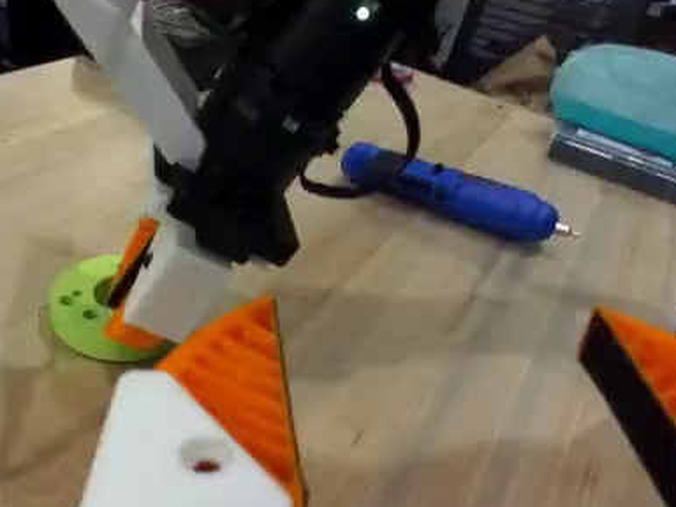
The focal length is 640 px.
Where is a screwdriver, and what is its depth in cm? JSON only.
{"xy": [453, 189], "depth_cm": 58.4}
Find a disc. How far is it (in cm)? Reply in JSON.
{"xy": [88, 308], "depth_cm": 38.6}
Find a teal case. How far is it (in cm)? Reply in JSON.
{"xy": [662, 94], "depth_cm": 74.0}
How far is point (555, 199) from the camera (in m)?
0.690
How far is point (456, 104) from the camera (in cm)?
88.1
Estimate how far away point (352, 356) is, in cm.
42.8
